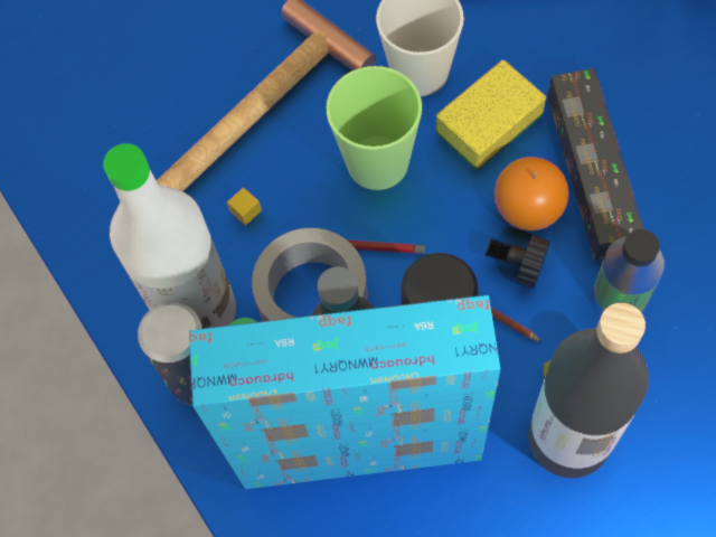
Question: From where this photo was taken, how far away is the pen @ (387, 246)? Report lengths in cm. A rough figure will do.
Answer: about 114 cm

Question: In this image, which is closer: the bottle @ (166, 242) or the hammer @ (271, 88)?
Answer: the bottle

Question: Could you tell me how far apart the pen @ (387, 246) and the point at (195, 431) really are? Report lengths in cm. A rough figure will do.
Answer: about 25 cm

